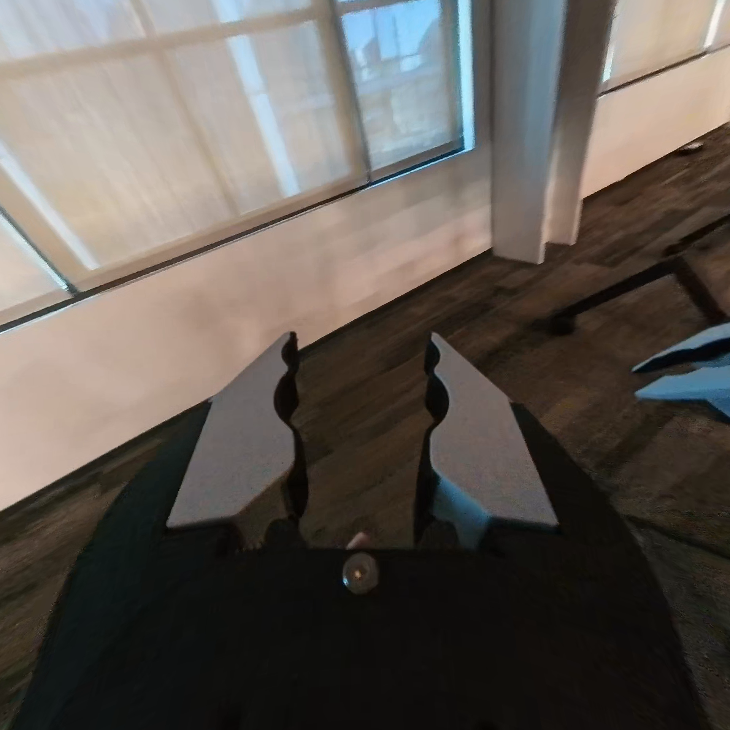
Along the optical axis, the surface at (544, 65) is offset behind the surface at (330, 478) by 34 cm.
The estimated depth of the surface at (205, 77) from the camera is 126 cm.
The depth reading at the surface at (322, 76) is 144 cm.
